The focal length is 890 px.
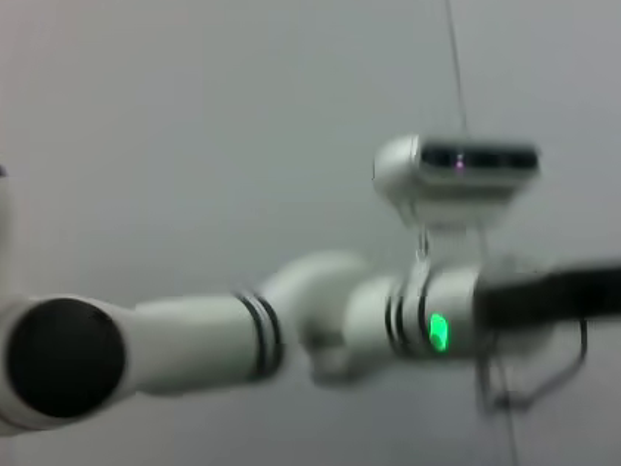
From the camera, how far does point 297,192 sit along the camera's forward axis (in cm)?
75.6

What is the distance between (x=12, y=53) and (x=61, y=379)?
41.6 centimetres

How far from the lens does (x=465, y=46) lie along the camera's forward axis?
0.764m

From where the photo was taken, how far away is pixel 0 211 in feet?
1.506

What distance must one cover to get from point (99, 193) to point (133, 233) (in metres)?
0.043

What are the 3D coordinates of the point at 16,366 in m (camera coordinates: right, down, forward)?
(-0.137, 0.063, 0.431)

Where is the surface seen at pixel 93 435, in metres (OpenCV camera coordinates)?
(-0.176, 0.166, 0.743)

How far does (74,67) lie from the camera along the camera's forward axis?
2.518 ft

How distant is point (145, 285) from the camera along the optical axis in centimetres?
75.4

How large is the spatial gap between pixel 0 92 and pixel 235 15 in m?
0.202

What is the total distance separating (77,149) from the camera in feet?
2.503

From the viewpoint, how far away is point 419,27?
30.11 inches

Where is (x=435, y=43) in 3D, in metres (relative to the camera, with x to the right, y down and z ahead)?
(0.107, -0.161, 0.764)

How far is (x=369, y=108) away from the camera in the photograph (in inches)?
29.95

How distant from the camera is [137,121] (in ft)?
2.504

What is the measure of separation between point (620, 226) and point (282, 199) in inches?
11.42

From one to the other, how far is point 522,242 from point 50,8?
1.437 feet

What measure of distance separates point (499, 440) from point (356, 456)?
121 mm
